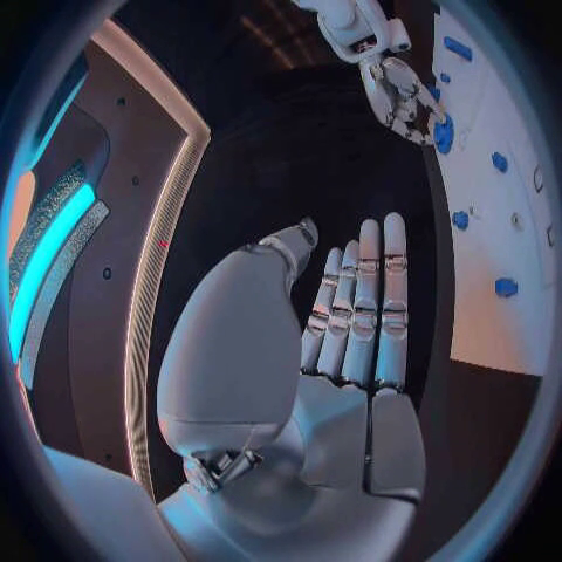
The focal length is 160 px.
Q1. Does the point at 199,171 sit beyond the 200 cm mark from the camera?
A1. Nope.

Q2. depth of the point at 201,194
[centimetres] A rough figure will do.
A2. 110 cm.

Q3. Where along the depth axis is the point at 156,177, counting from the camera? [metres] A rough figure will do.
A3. 1.06 m.

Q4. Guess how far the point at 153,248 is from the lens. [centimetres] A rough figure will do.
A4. 109 cm.

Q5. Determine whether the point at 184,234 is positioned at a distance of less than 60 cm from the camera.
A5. Nope.

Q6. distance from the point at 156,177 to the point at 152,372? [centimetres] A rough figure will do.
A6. 138 cm.

